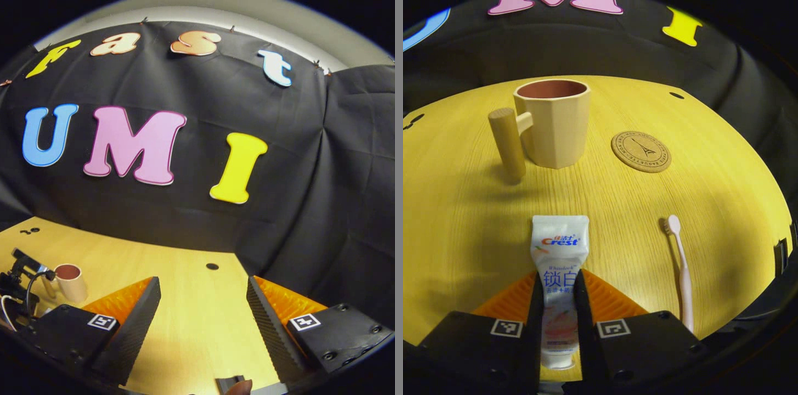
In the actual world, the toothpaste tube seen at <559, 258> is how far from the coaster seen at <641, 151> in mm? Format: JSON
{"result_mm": 198}
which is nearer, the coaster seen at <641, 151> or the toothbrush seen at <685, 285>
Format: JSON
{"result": "toothbrush"}
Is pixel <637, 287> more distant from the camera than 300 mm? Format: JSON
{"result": false}
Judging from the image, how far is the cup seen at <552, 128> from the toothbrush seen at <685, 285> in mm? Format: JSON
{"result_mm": 217}
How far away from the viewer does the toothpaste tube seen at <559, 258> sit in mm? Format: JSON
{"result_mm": 126}
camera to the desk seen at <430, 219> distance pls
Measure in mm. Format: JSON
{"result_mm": 134}
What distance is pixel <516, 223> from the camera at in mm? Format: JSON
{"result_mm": 157}
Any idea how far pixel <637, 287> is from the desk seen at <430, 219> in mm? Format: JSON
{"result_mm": 248}
